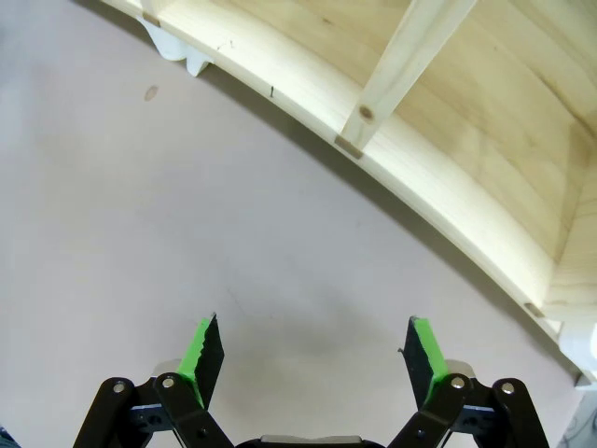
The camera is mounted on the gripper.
Calculate the distance from the surface at x=97, y=275 to the surface at x=378, y=21. Use centimeters. Tell me briefly. Answer: Approximately 30.6 cm.
Compute the depth of the surface at x=378, y=21 in camera coordinates. Use centimeters. Tell me briefly. Answer: Depth: 22.6 cm.
Seen from the camera, which is farther off, the surface at x=261, y=27 or the surface at x=333, y=334? Tell me briefly. Answer: The surface at x=333, y=334, I'd say.
distance the surface at x=261, y=27 and the surface at x=333, y=334
Use centimeters. Tell me briefly. Answer: approx 24.0 cm
What's the depth of the surface at x=97, y=275 in this frame in centimeters? Tell me briefly. Answer: 24.1 cm.
I'd like the distance from the camera to the surface at x=459, y=73. Use centimeters. Tell me briefly. Answer: 22.8 cm or so.
What's the 3D distance the surface at x=259, y=203 to the surface at x=200, y=230 in centimeters? Tell me briefly. Answer: Just about 5.2 cm.
How far is the surface at x=200, y=230 from me, looking through this camera in centimeters? Tell me briefly. Answer: Approximately 25.8 cm.
